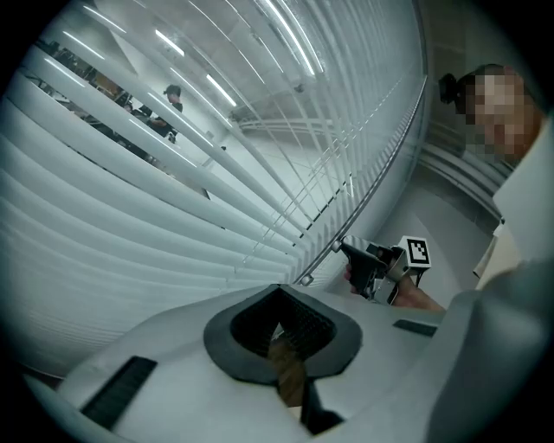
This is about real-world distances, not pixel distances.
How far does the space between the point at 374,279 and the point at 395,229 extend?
1.47 metres

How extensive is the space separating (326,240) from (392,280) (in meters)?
0.16

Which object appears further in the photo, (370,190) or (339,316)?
(370,190)

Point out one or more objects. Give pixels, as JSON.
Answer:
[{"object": "slats", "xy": [104, 216]}]

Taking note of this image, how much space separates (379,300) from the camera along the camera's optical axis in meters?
0.19

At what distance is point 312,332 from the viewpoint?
63mm

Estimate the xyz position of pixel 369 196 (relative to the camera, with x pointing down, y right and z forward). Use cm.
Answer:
(-6.1, 22.4, 27.8)

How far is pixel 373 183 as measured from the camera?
278 mm

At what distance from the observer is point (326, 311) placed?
6.0cm

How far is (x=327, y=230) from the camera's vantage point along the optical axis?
0.28m

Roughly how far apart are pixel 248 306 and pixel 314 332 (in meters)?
0.04

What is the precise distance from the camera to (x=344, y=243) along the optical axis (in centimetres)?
25.9

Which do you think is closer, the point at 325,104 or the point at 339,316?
the point at 339,316

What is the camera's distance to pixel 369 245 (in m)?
0.23

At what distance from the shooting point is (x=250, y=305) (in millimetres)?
69

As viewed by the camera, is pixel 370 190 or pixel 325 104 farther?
pixel 370 190

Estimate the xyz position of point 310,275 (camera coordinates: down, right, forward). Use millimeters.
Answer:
(130, 79, 296)
